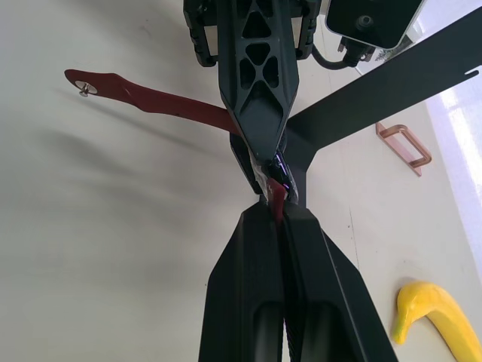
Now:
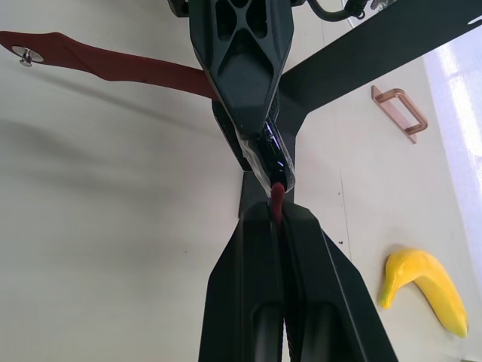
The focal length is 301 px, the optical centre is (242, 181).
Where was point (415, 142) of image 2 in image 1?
[420, 174]
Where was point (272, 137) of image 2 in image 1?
moved
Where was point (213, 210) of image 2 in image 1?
hidden
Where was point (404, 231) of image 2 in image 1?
[414, 263]
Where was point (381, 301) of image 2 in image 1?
[394, 336]
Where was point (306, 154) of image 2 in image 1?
[317, 189]
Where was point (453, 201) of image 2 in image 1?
[461, 233]
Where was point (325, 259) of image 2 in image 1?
on the gripper
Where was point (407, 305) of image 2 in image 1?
[421, 341]
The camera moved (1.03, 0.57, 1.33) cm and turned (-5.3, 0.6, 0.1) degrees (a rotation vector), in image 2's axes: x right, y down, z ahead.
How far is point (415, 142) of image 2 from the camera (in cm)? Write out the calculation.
In image 1: (420, 174)
Lens distortion: small
Corrected for the turn = (420, 174) rotated by (5.3, -0.6, -0.1) degrees = (417, 146)
Parallax in y = 146 - 142 = 4 px, too small to triangulate
Depth ≈ 48.9 cm
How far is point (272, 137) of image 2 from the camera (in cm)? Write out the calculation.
In image 1: it moved, so can't triangulate
Depth ≈ 9.1 cm
